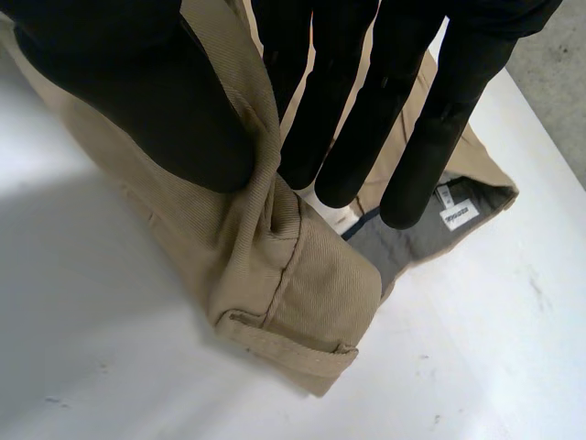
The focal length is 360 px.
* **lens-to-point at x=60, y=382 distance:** 5 inches.
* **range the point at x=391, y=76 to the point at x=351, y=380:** 6 inches.
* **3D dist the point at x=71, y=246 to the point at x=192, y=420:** 3 inches.
